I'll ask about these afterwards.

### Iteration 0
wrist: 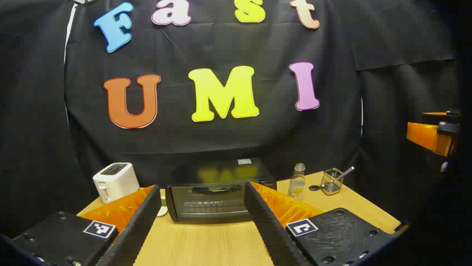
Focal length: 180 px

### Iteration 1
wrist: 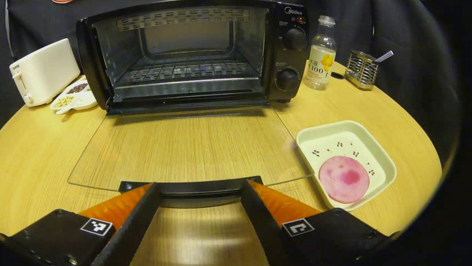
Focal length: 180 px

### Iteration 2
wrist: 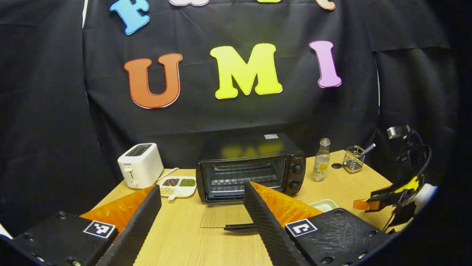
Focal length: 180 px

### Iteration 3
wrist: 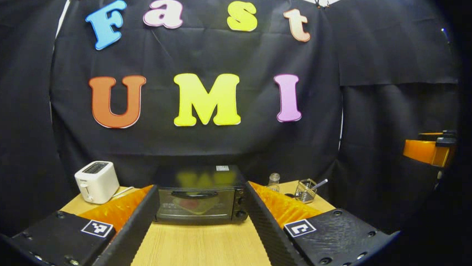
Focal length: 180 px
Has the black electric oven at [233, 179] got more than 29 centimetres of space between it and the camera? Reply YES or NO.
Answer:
YES.
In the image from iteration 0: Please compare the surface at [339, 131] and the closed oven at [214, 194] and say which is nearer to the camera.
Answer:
The closed oven at [214, 194].
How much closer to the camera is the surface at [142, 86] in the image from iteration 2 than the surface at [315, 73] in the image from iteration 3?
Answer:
23.4 centimetres.
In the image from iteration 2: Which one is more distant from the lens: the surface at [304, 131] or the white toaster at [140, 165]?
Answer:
The surface at [304, 131].
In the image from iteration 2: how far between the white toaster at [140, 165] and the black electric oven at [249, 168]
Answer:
40.1 centimetres.
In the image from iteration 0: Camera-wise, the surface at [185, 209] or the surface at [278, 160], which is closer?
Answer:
The surface at [185, 209].
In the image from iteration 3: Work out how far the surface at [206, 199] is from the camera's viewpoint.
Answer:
50.5 centimetres.
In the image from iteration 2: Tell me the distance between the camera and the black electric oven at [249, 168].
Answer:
66.0 centimetres.
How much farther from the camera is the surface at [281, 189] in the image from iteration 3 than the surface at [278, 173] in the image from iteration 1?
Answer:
60.0 centimetres.
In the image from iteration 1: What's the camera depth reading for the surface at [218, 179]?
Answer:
18.2 centimetres.
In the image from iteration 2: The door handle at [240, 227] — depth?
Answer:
39.9 centimetres.
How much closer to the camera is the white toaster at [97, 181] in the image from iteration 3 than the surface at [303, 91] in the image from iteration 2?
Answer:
35.7 centimetres.
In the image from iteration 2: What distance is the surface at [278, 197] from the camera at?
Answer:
12.6 centimetres.
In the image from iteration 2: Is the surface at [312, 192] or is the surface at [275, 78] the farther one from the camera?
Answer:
The surface at [275, 78].
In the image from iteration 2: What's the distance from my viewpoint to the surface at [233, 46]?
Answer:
76.5 centimetres.
